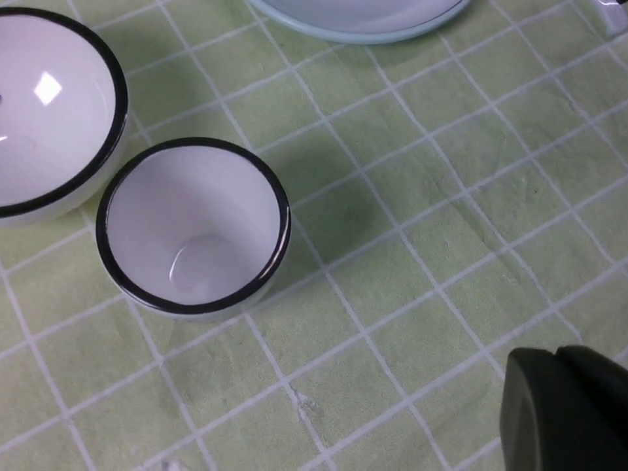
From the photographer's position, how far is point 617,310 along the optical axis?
0.323m

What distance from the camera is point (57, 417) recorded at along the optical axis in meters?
0.281

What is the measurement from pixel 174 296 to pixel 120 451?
0.076 meters

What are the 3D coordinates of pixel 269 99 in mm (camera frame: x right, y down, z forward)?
(-26, -80, 350)

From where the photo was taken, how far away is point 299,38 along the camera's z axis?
367mm

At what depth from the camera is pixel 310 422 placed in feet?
0.948

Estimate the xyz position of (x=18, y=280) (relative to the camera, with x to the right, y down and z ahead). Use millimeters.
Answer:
(-148, 23, 301)

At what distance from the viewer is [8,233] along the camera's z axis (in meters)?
0.309

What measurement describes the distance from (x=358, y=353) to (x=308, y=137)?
0.418 ft

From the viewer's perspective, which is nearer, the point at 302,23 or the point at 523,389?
the point at 523,389

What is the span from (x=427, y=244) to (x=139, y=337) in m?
0.160

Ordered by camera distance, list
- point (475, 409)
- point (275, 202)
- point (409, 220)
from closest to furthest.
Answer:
point (275, 202)
point (475, 409)
point (409, 220)

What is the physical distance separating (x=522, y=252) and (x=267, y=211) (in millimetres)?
156

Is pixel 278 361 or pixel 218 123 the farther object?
pixel 218 123

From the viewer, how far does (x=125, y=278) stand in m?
0.231

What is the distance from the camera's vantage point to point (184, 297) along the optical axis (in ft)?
0.980

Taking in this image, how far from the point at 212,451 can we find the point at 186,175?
5.14 inches

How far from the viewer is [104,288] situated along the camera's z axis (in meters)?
0.303

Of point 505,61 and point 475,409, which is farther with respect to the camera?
point 505,61

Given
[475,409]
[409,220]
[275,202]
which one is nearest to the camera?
[275,202]

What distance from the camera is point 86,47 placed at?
0.970ft

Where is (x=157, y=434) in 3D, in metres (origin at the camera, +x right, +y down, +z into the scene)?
(-0.074, 0.095, 0.281)

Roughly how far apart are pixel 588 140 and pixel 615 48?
0.253 feet
